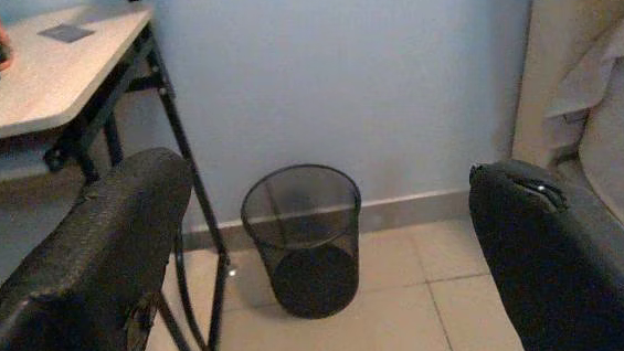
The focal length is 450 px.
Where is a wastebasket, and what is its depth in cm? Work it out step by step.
Location: (310, 272)
Edge pixels: (253, 239), (357, 242)
Apparent size = √((357 − 253)² + (242 − 239)²) = 104 px
Physical size ≈ 22.0 cm
Depth = focal length × physical size ÷ apparent size = 450 × 22.0 ÷ 104 = 95.2 cm
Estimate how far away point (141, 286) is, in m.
0.075
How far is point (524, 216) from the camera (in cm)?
7.9
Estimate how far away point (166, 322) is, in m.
0.742
